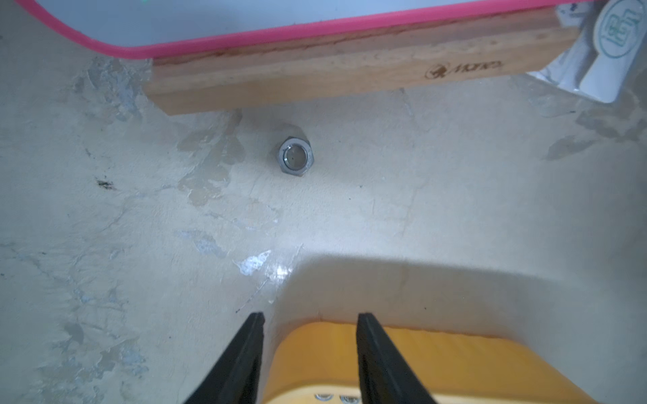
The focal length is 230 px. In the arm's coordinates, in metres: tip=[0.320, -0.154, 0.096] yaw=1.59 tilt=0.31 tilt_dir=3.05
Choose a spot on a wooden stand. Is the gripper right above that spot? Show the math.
Wooden stand: at (392, 58)
Where the gripper would land: (310, 248)
Gap right in the image ≈ 0.035 m
Gap up in the image ≈ 0.104 m
Image right, in the arm's axes = (cos(yaw), sin(yaw)) = (cos(1.59), sin(1.59)) = (-0.019, 1.000)
Image up, in the arm's axes = (-sin(yaw), cos(yaw)) = (-1.000, -0.019)
Move = gap right * image right + gap up * image up = 0.035 * (-0.019, 1.000) + 0.104 * (-1.000, -0.019) = (-0.105, 0.033) m
Target = tip + move = (0.320, -0.154) + (-0.105, 0.033) = (0.215, -0.121) m
Length of the move = sqrt((-0.105)^2 + 0.033^2) = 0.110 m
Lined up (within 0.02 m)? 0.110 >= 0.02, so no
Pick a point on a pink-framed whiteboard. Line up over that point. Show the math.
Pink-framed whiteboard: at (122, 28)
Where the gripper would land: (310, 248)
Gap right in the image ≈ -0.070 m
Gap up in the image ≈ 0.110 m
Image right, in the arm's axes = (cos(yaw), sin(yaw)) = (cos(1.59), sin(1.59)) = (-0.019, 1.000)
Image up, in the arm's axes = (-sin(yaw), cos(yaw)) = (-1.000, -0.019)
Move = gap right * image right + gap up * image up = -0.070 * (-0.019, 1.000) + 0.110 * (-1.000, -0.019) = (-0.109, -0.072) m
Target = tip + move = (0.320, -0.154) + (-0.109, -0.072) = (0.211, -0.226) m
Length of the move = sqrt((-0.109)^2 + (-0.072)^2) = 0.131 m
Lined up to begin with (within 0.02 m)? 0.131 >= 0.02, so no
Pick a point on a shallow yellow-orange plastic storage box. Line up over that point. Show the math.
Shallow yellow-orange plastic storage box: at (468, 369)
Where the gripper would land: (310, 248)
Gap right in the image ≈ 0.100 m
Gap up in the image ≈ -0.061 m
Image right, in the arm's axes = (cos(yaw), sin(yaw)) = (cos(1.59), sin(1.59)) = (-0.019, 1.000)
Image up, in the arm's axes = (-sin(yaw), cos(yaw)) = (-1.000, -0.019)
Move = gap right * image right + gap up * image up = 0.100 * (-0.019, 1.000) + (-0.061) * (-1.000, -0.019) = (0.059, 0.101) m
Target = tip + move = (0.320, -0.154) + (0.059, 0.101) = (0.379, -0.053) m
Length of the move = sqrt(0.059^2 + 0.101^2) = 0.117 m
Lined up to begin with (within 0.02 m)? 0.117 >= 0.02, so no
